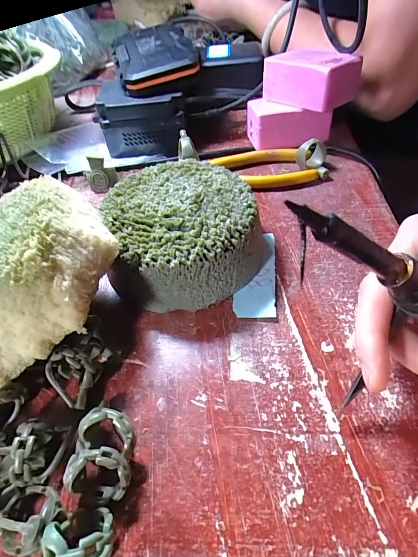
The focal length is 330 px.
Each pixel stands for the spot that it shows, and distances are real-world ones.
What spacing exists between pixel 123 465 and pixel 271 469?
0.066 metres

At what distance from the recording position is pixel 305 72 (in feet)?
0.852

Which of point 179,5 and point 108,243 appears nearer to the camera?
point 108,243

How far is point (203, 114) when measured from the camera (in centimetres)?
31.0

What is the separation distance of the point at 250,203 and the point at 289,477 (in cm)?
14.8

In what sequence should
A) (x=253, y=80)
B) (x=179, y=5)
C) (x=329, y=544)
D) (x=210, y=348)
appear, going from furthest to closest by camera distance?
(x=179, y=5) > (x=253, y=80) > (x=210, y=348) > (x=329, y=544)

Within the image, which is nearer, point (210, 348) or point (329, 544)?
point (329, 544)

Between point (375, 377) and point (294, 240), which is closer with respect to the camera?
point (375, 377)

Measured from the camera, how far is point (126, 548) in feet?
0.443

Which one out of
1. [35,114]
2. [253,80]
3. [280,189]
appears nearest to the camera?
[280,189]

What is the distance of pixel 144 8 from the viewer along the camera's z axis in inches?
22.50

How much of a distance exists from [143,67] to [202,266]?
216mm

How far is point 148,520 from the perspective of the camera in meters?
0.140

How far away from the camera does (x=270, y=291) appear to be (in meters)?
0.208

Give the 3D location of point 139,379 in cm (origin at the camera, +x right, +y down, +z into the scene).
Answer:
(-3.8, 5.6, 18.2)

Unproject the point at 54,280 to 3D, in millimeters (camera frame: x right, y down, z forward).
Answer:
(-71, 1, 150)

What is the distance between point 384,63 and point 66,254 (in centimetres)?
33.3

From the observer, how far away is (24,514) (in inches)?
5.73

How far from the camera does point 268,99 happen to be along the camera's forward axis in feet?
1.001

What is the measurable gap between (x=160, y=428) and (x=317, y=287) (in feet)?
0.412

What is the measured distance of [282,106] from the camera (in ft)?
0.977

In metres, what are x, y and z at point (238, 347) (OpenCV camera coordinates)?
(0.017, 0.040, 0.189)

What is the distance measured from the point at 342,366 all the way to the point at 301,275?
65 mm
